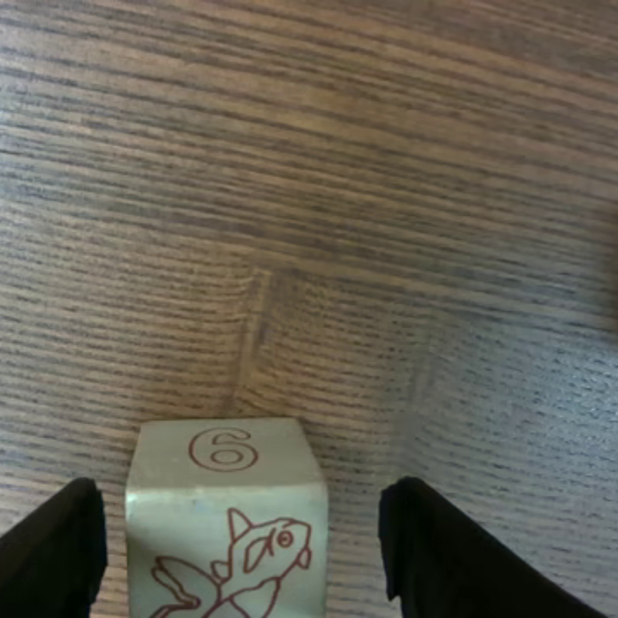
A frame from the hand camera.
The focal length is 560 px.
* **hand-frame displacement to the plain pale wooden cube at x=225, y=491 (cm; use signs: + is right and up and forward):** (-0.3, 1.1, -0.8)
